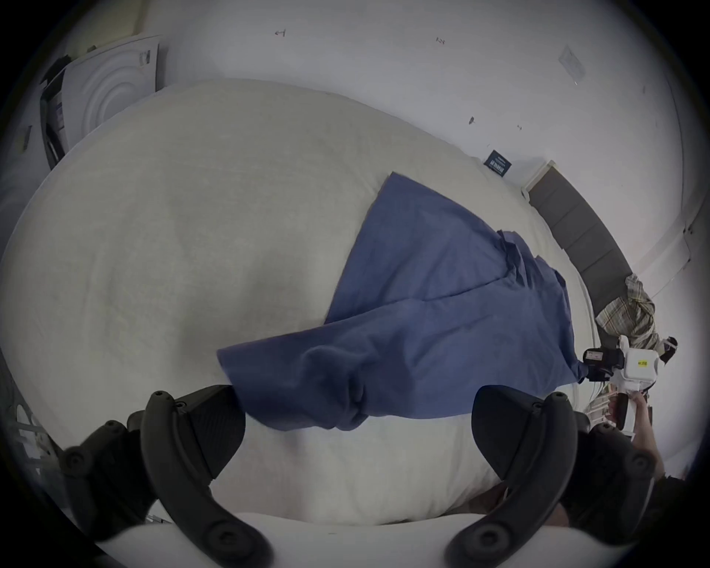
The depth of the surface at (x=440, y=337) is 20 cm.
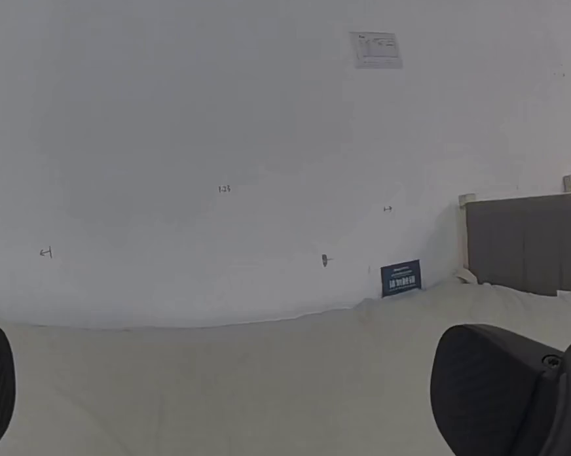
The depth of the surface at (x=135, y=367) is 83 cm.
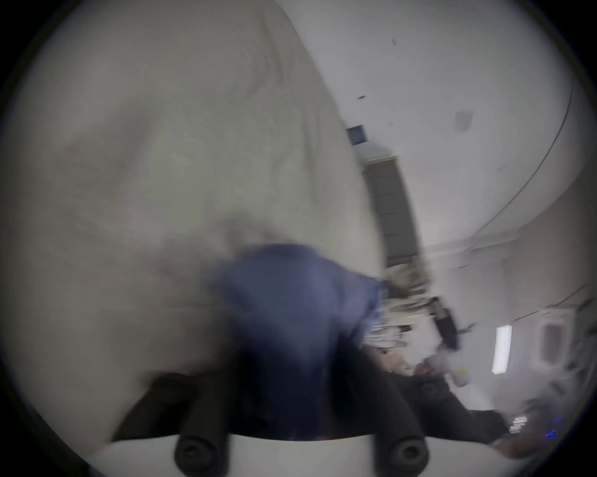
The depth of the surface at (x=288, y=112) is 20 cm.
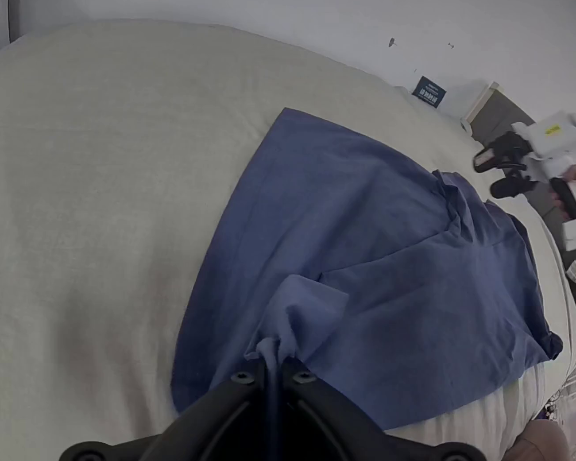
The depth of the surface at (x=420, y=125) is 60 cm.
